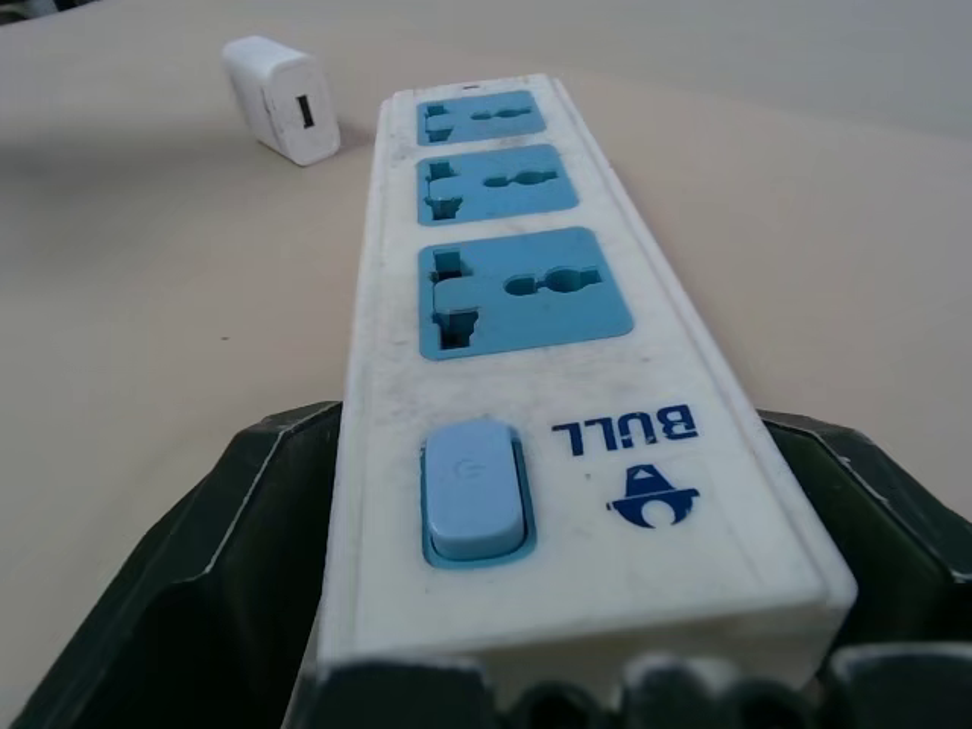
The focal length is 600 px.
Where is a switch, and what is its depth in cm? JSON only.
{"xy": [474, 500], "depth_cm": 6.6}
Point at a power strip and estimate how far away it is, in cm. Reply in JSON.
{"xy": [568, 500], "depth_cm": 6.9}
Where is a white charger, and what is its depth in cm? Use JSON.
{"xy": [278, 82], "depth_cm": 21.3}
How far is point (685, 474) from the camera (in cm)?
7.0
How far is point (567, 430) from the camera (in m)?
0.074
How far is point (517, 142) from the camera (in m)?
0.140
